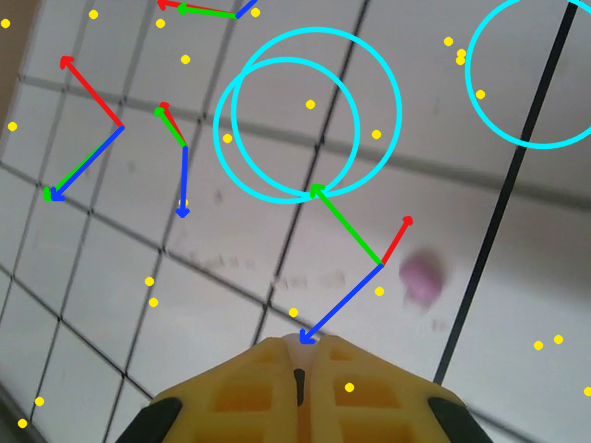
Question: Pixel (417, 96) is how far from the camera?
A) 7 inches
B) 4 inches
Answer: A)

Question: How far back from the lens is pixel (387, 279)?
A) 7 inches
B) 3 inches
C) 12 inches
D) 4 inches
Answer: A)

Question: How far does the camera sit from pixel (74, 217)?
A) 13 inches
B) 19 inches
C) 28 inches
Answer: A)

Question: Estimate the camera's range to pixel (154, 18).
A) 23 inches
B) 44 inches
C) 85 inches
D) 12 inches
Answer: D)

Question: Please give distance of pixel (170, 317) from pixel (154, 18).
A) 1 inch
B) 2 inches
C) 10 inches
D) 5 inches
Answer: C)

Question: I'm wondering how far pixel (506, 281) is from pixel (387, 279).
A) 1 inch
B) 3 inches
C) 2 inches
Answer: C)

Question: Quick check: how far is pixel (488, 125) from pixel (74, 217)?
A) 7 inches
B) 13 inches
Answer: B)

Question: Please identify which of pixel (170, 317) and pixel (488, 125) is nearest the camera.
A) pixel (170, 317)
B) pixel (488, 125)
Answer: B)

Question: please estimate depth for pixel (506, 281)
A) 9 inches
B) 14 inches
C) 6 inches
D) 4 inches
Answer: C)

